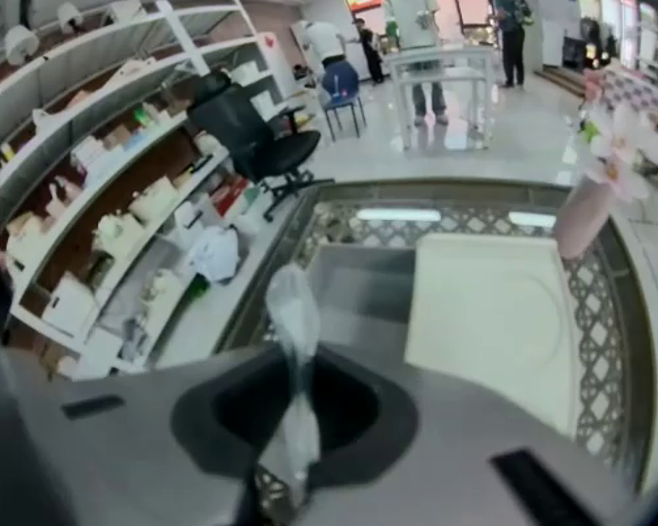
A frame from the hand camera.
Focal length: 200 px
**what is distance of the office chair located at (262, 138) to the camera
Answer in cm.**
Roughly 123.6 cm

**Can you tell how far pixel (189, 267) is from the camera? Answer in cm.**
Roughly 120.4 cm

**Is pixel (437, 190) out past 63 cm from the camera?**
No

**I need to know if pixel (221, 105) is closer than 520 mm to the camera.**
No

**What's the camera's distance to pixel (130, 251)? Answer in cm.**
Roughly 77.7 cm

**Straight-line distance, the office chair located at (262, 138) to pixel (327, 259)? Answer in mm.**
Roughly 1433 mm

